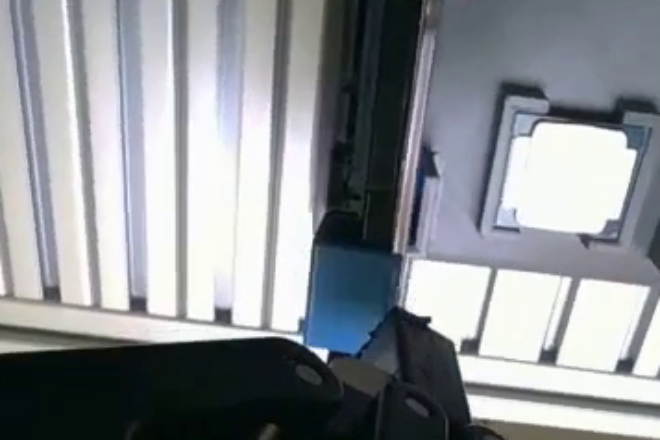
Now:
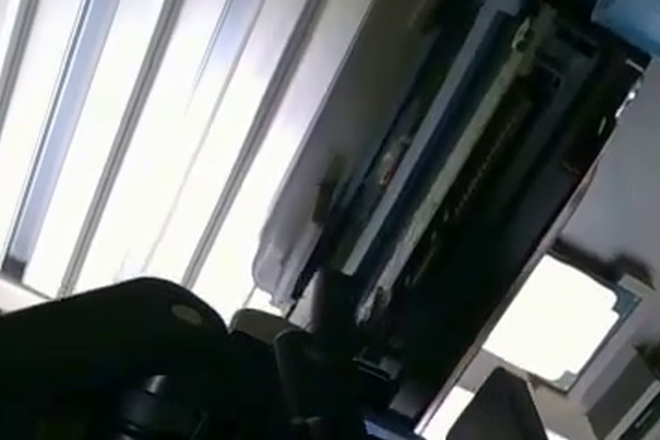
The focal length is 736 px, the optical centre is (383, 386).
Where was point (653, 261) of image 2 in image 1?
[651, 90]
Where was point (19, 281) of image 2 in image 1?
[145, 313]
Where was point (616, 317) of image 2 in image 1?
[634, 153]
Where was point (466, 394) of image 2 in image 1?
[534, 276]
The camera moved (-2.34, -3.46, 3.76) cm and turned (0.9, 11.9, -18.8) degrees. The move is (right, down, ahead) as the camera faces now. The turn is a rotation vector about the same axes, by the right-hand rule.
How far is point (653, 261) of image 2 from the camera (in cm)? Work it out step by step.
Match in image 1: (651, 90)
Lens distortion: small
Without the rotation = (651, 90) rotated by (-0.9, -11.9, 18.8) degrees = (562, 192)
Parallax in x = 562 - 653 = -91 px
Pixels from centre = 562 - 383 = 179 px
Depth = (focal length × move right - pixels from centre × move ahead) / parallax = (736 × (-2.34) - 179 × 3.76) / (-91) = (-1722.24 - 673.04) / (-91) = -2395.28 / (-91) = 26.3 cm
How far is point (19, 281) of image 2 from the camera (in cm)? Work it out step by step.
Match in image 1: (145, 313)
Lens distortion: small
Without the rotation = (145, 313) rotated by (-0.9, -11.9, 18.8) degrees = (4, 213)
Parallax in y = 213 - 281 = -68 px
Pixels from centre = 213 - 386 = -173 px
Depth = (focal length × move down - pixels from centre × move ahead) / parallax = (736 × (-3.46) - (-173) × 3.76) / (-68) = (-2546.56 - (-650.48)) / (-68) = -1896.08 / (-68) = 27.9 cm
